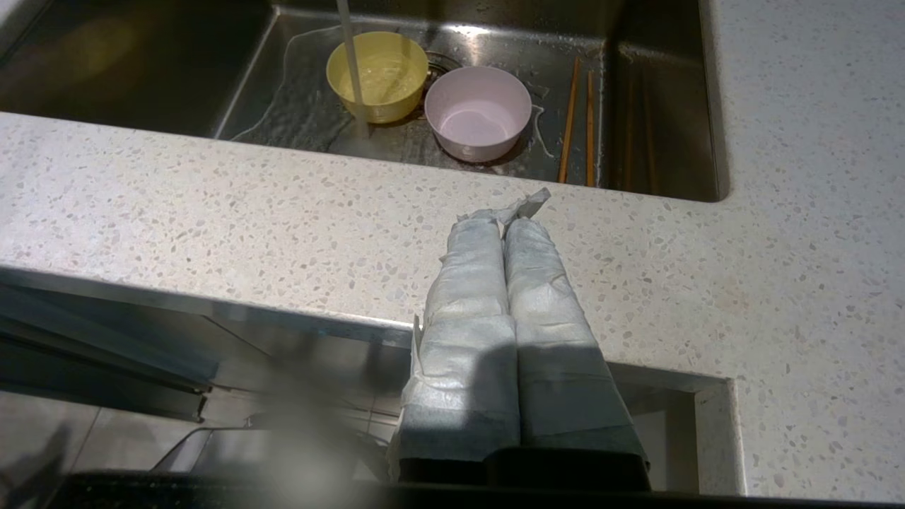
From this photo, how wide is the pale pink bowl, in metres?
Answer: Around 0.121 m across.
